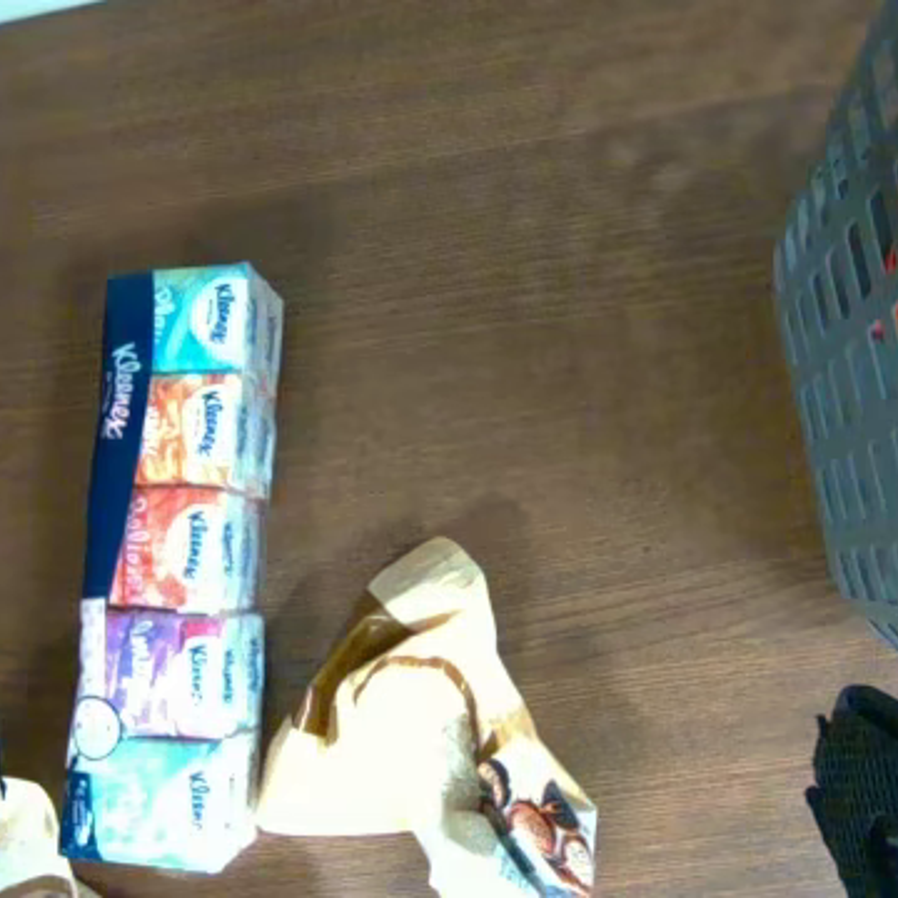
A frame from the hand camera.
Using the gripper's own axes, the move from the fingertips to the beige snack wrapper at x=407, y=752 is 9 mm to the left, 202 mm down and 189 mm forward.
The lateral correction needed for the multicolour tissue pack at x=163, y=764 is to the left.
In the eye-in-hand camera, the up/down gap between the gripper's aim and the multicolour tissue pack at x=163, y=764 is 197 mm down.
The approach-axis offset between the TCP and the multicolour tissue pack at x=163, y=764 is 177 mm.
